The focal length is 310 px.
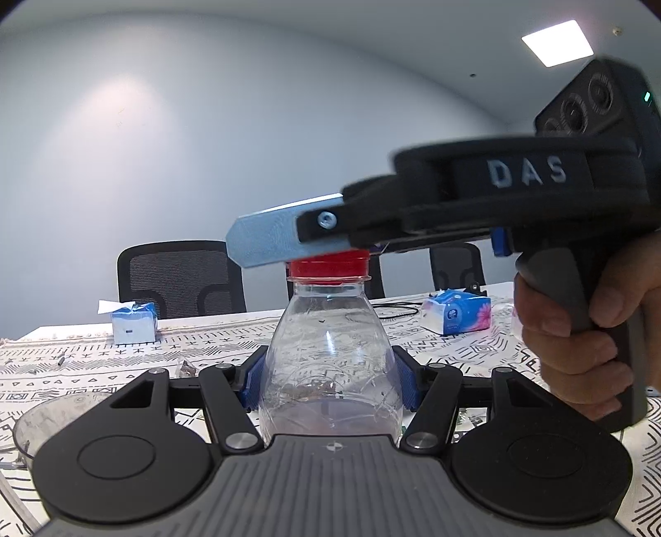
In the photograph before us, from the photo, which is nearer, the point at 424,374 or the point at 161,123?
the point at 424,374

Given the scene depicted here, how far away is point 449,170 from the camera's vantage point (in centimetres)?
6.7

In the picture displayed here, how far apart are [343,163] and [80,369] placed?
187.1 centimetres

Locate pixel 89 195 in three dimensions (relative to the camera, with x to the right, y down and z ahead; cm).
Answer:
(-130.9, -48.0, 119.2)

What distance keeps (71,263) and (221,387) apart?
1730 mm

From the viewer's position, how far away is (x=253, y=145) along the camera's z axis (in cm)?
163.6

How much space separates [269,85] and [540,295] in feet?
6.81

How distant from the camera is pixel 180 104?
140.4 centimetres

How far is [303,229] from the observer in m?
0.10

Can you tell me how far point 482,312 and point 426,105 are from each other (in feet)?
7.90

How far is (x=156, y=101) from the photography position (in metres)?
1.33

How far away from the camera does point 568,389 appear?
106 mm

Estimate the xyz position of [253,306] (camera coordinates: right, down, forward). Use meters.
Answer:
(-0.467, 0.122, 1.713)

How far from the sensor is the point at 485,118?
8.975ft

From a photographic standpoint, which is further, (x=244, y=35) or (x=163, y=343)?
(x=244, y=35)

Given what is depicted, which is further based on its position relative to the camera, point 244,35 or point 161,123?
point 244,35

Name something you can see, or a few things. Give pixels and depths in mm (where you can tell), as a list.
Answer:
- patterned tablecloth (103, 364): 402 mm
- clear bottle (331, 364)

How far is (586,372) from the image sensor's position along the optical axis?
9.9cm
